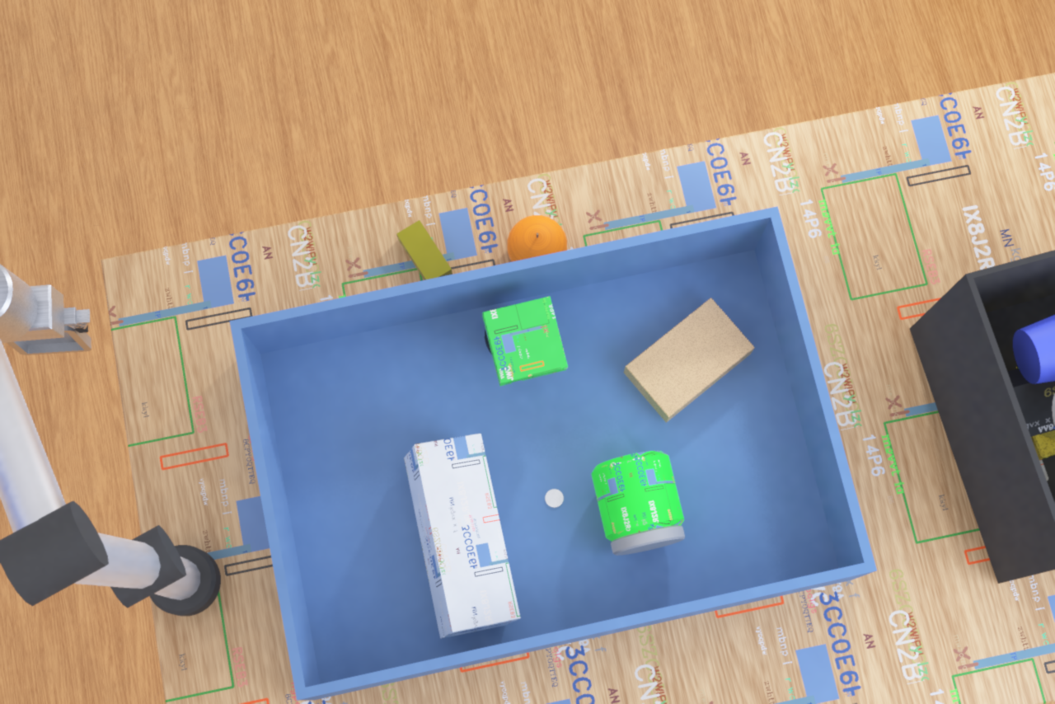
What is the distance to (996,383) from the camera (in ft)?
4.77

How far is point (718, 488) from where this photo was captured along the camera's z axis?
162.7cm

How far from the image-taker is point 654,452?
5.126 feet

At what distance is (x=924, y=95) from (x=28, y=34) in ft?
5.23

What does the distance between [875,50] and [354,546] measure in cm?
148.5

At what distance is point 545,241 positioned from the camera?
1.63 m

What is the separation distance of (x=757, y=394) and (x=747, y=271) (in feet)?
0.47

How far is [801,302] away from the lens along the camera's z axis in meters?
1.55

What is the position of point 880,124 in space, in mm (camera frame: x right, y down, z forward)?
(418, -270, 1731)

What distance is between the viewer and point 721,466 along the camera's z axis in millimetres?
1632

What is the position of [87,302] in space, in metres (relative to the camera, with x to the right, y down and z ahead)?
(-0.750, -0.085, 2.494)

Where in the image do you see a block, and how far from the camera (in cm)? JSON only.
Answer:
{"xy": [424, 251], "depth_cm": 167.0}

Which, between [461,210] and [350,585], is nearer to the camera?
[350,585]

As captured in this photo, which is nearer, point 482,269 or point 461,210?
point 482,269

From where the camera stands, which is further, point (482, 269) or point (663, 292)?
point (663, 292)

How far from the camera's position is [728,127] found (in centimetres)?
256.9

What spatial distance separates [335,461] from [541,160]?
3.464 feet

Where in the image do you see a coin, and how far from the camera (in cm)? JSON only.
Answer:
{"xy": [554, 498], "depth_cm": 162.2}

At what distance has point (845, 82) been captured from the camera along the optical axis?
259.0 cm
